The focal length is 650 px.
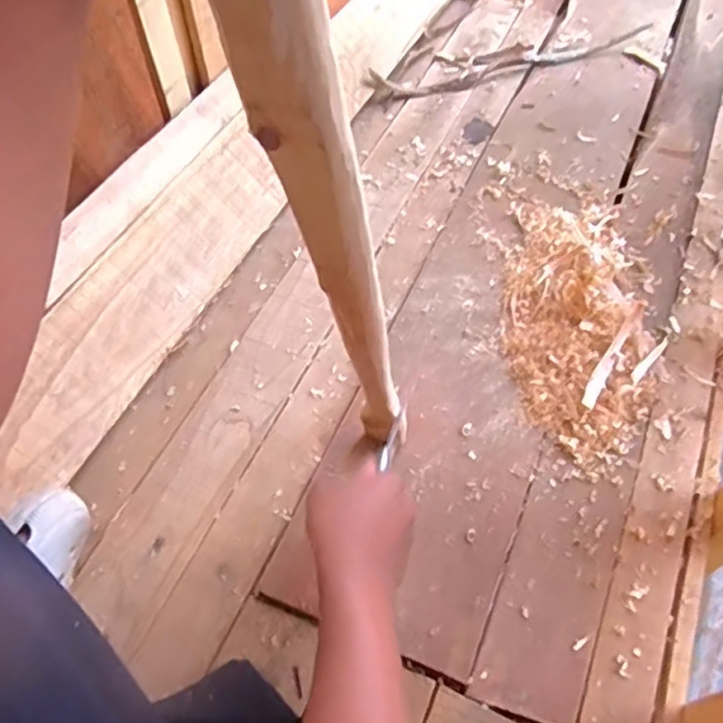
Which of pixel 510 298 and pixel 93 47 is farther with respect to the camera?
pixel 510 298

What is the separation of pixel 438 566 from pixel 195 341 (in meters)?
0.366

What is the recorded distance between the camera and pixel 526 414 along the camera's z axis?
675 millimetres

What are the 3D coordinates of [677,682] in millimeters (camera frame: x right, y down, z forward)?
(262, 266, 540)

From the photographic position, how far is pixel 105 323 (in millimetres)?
671

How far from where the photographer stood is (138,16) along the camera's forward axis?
2.335 ft

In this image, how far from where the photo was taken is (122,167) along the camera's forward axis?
0.745 metres

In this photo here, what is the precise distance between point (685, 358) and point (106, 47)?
70.4cm

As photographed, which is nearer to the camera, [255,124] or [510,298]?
[255,124]

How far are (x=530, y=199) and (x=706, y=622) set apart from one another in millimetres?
695

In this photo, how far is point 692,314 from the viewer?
75.7 cm

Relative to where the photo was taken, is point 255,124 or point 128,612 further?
point 128,612

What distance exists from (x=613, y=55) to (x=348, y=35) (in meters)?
0.451

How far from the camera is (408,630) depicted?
56.3cm

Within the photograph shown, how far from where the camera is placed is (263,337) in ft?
2.448

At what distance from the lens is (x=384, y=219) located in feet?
2.784

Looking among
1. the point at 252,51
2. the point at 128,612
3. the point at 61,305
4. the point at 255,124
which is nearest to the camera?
the point at 252,51

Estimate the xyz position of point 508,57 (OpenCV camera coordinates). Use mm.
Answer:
(243, -502, 1075)

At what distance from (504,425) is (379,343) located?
0.858 feet

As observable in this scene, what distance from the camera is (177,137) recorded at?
0.793 meters

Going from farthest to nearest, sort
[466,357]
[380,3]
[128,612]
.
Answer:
[380,3]
[466,357]
[128,612]

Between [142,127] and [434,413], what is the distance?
18.83 inches

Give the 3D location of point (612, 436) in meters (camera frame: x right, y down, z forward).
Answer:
(0.253, 0.075, 0.656)
